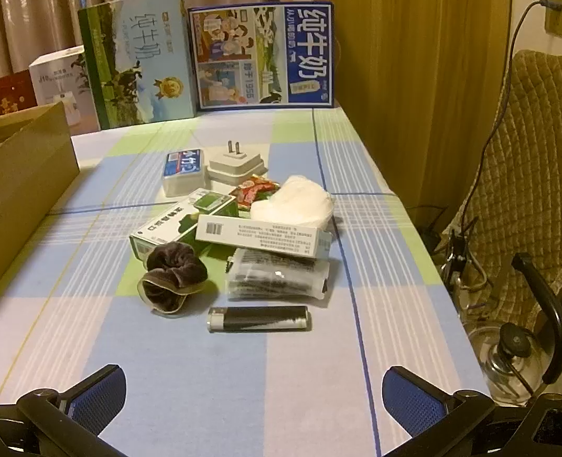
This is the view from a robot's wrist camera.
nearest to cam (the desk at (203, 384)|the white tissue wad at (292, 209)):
the desk
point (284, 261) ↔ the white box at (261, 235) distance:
0.033 m
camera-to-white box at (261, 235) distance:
0.357 m
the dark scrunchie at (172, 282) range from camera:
0.313 m
